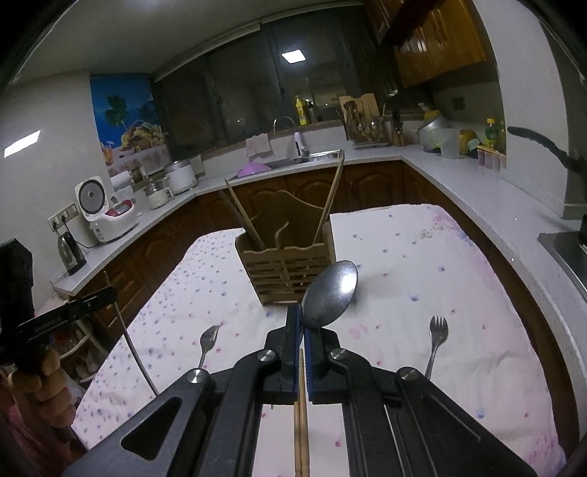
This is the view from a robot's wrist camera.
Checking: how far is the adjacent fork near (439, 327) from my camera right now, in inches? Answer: About 11 inches.
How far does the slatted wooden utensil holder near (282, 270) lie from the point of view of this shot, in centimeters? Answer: I'd say 36 centimeters.
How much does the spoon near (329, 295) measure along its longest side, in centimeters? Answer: About 4 centimeters.
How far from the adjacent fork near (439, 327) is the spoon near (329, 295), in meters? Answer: Best guess: 0.27 meters.
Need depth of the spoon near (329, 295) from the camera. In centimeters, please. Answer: 10 centimeters or so.
